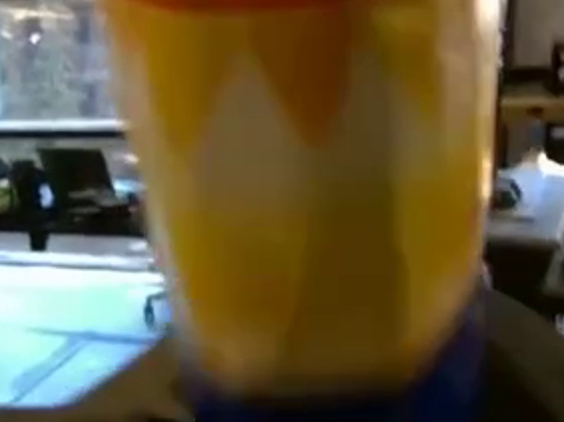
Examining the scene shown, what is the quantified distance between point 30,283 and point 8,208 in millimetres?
1654

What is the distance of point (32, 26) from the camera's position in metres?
3.754

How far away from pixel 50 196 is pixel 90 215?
0.384 meters

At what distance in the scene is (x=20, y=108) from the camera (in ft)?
12.782

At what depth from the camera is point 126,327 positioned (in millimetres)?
3327

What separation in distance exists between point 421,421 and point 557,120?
0.262m

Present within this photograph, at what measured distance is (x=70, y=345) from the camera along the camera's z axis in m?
3.157

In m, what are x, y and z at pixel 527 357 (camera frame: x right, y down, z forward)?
(0.026, 0.016, 0.070)

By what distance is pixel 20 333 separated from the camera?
10.824 ft

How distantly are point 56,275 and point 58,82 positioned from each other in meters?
1.191

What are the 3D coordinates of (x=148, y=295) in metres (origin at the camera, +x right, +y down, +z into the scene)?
(-0.761, 0.477, 3.719)

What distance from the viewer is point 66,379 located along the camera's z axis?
2841 mm

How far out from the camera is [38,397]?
2704 mm

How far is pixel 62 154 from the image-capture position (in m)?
2.554

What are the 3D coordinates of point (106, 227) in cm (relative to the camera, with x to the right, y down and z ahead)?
(-60.2, 5.6, 222.2)

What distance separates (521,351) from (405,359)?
21 millimetres

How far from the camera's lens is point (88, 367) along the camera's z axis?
2.931m

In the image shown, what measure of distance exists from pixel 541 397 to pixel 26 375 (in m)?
3.135
